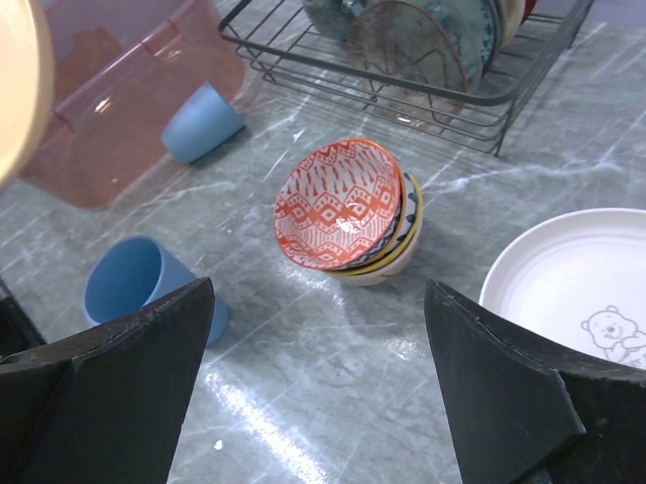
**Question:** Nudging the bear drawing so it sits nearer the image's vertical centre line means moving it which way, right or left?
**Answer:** left

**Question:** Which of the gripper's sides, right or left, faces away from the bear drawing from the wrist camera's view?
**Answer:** left

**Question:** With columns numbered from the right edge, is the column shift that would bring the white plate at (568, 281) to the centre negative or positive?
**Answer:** positive

